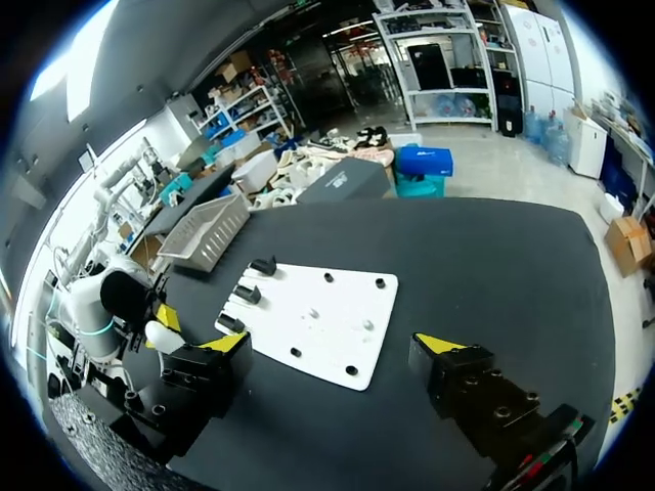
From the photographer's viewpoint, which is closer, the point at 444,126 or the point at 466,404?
the point at 466,404

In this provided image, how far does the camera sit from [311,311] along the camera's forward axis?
284 millimetres

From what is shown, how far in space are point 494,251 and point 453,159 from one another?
2.011m

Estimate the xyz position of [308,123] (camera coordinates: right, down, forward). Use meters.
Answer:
(-0.433, -2.472, 3.425)

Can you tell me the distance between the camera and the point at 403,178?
124.5cm

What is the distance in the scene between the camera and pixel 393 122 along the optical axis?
293.1 cm

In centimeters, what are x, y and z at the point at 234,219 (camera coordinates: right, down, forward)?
(-27.2, -10.5, 55.6)

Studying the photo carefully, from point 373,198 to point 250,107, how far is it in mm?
4035

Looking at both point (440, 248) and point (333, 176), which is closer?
point (440, 248)

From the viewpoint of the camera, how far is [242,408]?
23.7 cm

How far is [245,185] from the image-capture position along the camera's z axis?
1669mm

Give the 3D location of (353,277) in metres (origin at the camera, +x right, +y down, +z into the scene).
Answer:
(0.031, 0.030, 0.311)

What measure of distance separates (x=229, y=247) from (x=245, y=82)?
360.8 cm

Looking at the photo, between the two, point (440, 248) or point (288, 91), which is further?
point (288, 91)

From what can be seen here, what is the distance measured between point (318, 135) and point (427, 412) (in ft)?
13.353

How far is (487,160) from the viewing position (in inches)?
60.99

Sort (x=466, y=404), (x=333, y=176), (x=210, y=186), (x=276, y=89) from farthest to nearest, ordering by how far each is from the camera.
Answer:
(x=276, y=89) > (x=210, y=186) > (x=333, y=176) > (x=466, y=404)

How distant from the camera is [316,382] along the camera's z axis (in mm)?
236

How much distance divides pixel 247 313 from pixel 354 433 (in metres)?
0.257

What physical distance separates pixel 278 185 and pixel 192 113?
461.4 centimetres

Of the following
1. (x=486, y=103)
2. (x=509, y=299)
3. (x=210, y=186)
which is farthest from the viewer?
(x=486, y=103)

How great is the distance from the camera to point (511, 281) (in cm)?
21.3

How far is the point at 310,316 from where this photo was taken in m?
0.295
